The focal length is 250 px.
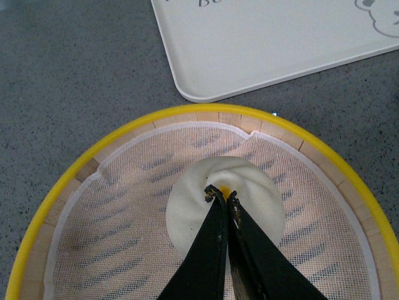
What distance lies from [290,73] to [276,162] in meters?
0.133

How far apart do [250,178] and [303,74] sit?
0.643 feet

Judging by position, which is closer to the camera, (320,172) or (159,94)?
(320,172)

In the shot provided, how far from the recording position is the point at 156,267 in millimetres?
171

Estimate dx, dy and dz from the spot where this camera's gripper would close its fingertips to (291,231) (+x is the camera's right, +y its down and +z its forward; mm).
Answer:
(55, 32, 70)

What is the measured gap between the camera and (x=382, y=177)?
0.206 meters

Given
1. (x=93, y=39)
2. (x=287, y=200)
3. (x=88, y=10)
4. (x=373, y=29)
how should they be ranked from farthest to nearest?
(x=88, y=10) → (x=93, y=39) → (x=373, y=29) → (x=287, y=200)

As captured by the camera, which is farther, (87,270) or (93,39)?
(93,39)

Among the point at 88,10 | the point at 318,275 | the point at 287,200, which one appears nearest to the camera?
the point at 318,275

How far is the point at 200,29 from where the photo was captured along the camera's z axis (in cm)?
33.1

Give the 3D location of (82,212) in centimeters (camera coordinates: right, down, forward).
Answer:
(-8.8, 4.4, 18.5)

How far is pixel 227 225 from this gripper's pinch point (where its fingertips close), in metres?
0.021

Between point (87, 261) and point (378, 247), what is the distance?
0.605 ft

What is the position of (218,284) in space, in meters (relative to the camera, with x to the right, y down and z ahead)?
(0.004, 0.031, 0.059)

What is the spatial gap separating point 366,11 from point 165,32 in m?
0.258

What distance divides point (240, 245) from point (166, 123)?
13.6 centimetres

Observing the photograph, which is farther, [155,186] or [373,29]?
[373,29]

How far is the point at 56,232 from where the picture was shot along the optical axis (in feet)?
0.562

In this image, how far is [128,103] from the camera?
27.9cm

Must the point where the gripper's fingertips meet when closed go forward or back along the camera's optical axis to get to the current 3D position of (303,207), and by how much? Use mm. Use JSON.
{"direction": "forward", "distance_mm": 75}

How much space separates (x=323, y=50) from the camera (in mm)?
284

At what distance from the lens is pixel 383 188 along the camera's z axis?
0.660 feet

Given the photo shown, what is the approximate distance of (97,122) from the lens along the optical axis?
0.894 feet

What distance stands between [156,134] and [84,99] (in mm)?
149

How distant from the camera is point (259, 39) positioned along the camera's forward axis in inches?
12.14

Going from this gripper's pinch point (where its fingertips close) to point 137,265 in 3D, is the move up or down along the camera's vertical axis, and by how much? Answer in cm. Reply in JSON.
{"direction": "down", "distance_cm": 5.6}

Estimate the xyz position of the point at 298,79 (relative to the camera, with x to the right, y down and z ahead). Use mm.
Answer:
(108, -81, 269)
